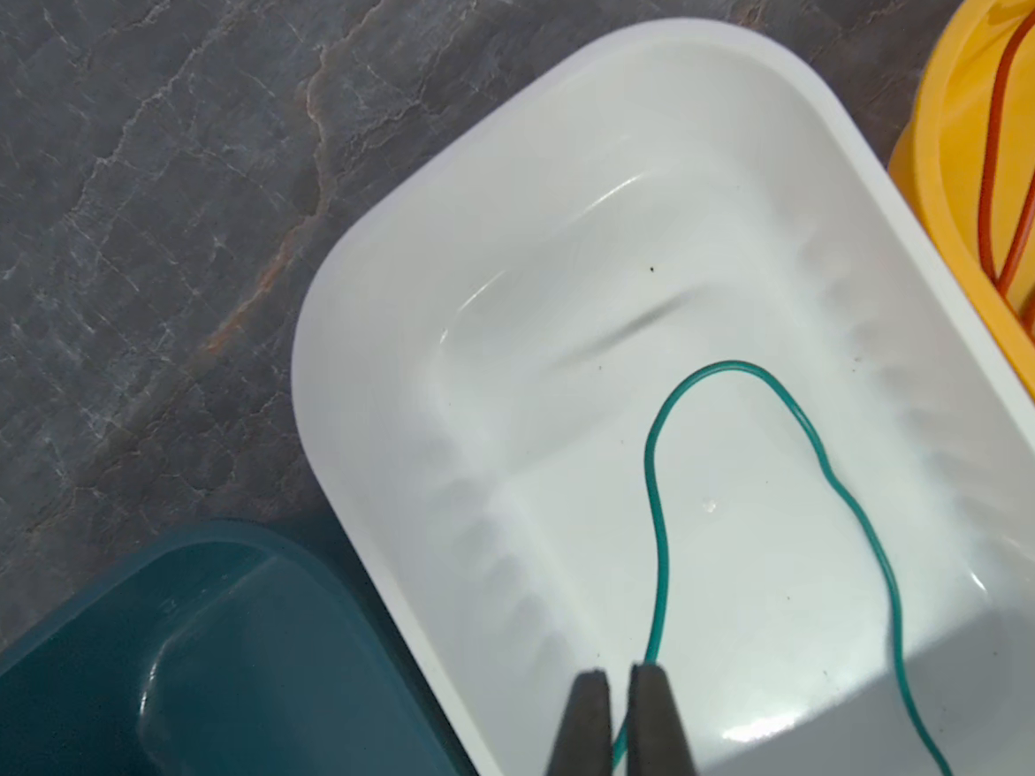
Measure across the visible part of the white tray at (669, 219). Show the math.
True size ≈ 16.4 cm
Edge pixels: (458, 732), (1024, 392)
Size in pixels = √((1024 - 458)² + (732 - 392)²) = 660 px
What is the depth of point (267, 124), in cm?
23.8
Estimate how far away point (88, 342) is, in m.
0.251
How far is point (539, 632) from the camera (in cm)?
20.5
